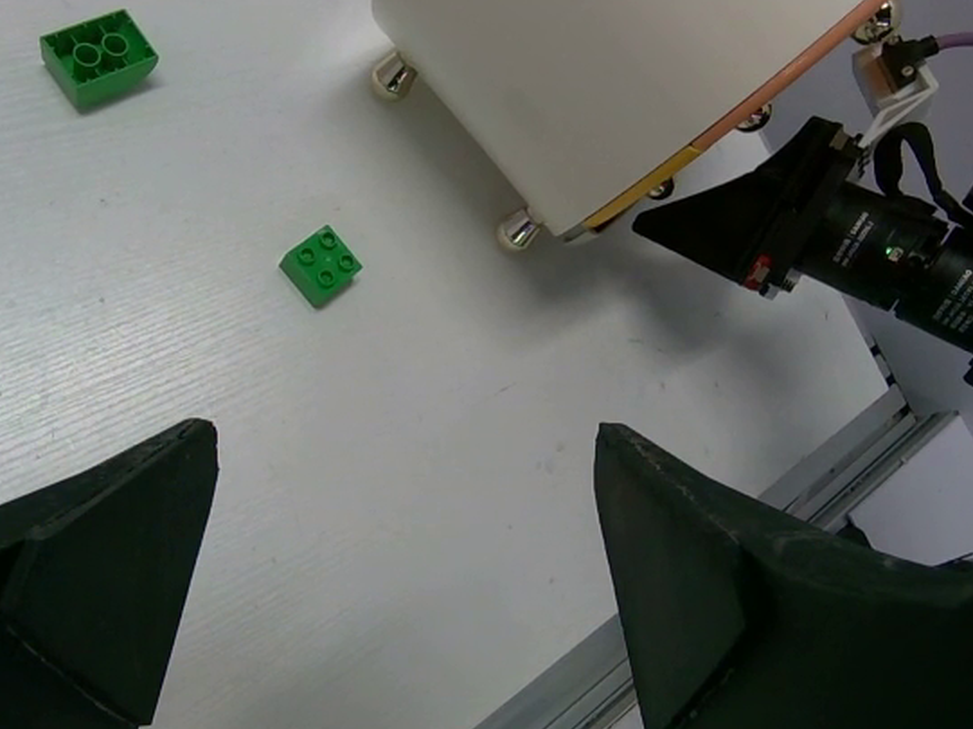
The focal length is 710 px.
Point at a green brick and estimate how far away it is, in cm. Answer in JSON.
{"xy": [99, 58], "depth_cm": 36.3}
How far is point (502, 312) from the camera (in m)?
0.454
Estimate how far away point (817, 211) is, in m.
0.381
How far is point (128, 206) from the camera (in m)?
0.373
